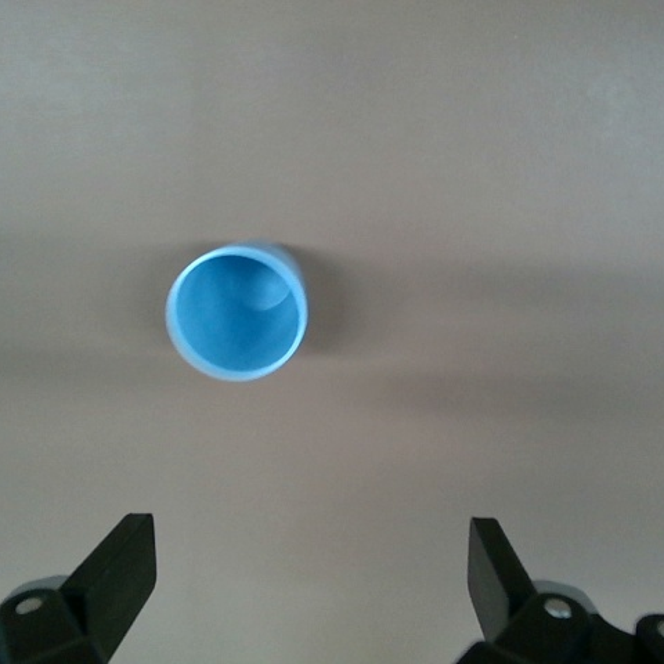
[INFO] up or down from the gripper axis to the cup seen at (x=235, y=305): up
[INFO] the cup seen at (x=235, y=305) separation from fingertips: 26 cm
